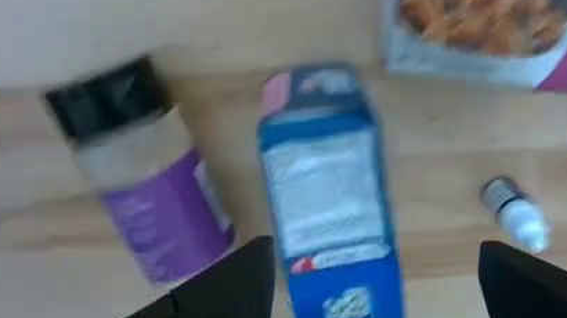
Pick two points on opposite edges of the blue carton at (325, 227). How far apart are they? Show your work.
Actual span ≈ 4.2 cm
Edges: (274, 234), (392, 218)
Span in the image = √((392 − 274)² + (234 − 218)²) = 119 px
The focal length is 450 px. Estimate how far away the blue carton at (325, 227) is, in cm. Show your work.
Depth = focal length × actual span / span in the image = 450 × 4.2 / 119 = 15.9 cm
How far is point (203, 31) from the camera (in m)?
0.20
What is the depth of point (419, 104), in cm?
21.4
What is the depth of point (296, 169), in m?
0.14
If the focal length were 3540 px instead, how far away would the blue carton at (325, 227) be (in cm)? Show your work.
Depth = focal length × actual span / span in the image = 3540 × 4.2 / 119 = 124.9 cm
